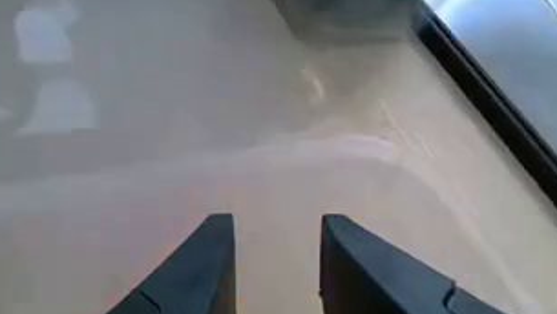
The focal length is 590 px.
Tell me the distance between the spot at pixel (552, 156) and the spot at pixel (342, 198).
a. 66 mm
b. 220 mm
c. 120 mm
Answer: b
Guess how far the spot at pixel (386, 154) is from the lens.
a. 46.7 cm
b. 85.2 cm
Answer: a
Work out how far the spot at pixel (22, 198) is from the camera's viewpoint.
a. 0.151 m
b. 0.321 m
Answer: b
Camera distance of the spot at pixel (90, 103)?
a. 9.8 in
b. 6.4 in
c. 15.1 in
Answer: c
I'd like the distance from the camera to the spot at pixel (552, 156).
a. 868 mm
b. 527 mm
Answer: b
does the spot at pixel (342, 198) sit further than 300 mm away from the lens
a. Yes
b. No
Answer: a
